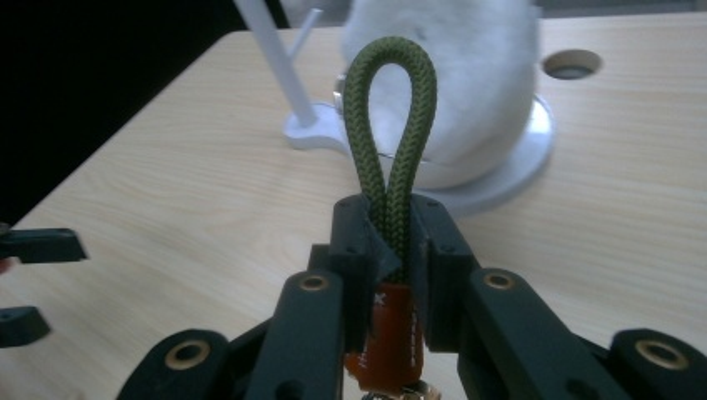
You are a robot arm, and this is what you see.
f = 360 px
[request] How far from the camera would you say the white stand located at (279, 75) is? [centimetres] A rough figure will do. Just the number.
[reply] 33
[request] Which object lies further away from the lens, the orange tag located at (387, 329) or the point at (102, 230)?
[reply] point at (102, 230)
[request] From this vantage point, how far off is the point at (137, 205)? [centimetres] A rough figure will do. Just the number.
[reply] 40
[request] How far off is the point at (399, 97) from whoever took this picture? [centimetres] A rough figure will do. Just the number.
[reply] 24
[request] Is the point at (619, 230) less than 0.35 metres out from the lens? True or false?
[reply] true
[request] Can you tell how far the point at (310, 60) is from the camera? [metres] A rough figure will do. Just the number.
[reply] 0.49
